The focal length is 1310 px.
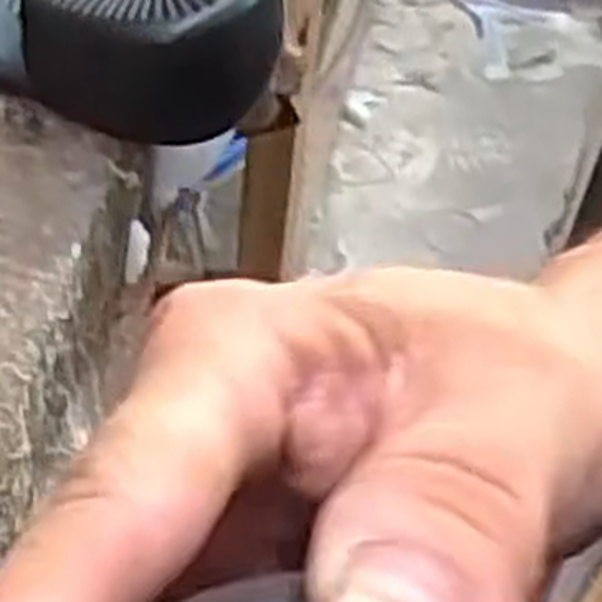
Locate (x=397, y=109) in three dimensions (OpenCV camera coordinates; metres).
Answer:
(0.110, -0.218, 1.496)

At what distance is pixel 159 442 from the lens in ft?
0.55

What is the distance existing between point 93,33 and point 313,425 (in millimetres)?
277

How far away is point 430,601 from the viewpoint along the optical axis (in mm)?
142

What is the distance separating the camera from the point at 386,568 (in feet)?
0.47

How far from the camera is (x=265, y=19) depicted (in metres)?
0.44

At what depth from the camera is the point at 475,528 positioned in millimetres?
150

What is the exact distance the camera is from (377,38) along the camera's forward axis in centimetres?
156.4

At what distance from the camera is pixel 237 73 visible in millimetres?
449

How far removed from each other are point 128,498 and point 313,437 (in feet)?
0.12

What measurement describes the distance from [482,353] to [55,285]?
10.59 inches

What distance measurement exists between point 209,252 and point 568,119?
46.2 cm

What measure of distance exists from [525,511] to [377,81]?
1396 mm

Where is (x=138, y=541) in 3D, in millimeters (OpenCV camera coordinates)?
(-19, 28, 157)

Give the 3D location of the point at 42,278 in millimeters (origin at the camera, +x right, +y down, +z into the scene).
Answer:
(-85, -7, 425)

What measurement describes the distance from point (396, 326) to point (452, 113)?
1.34 m

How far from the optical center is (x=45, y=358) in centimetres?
41.3

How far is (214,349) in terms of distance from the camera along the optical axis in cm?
18.6
